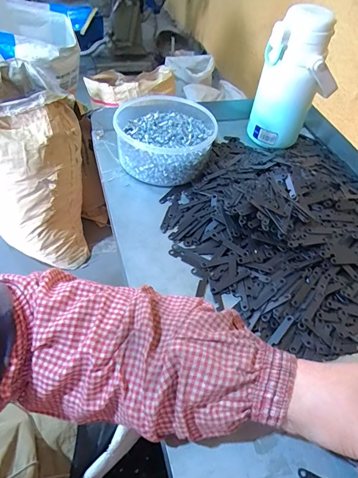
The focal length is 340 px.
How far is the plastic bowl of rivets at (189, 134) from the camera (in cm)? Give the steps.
Endpoints: (113, 127), (218, 127)
True span ≈ 16.3 cm
Span in pixels = 218 - 113 = 105 px
Depth = focal length × true span / span in pixels = 340 × 16.3 / 105 = 52.8 cm
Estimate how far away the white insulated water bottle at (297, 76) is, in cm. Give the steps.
Endpoints: (315, 4), (281, 149)
True span ≈ 23.4 cm
Span in pixels = √((315 - 281)² + (149 - 4)²) = 149 px
Depth = focal length × true span / span in pixels = 340 × 23.4 / 149 = 53.4 cm
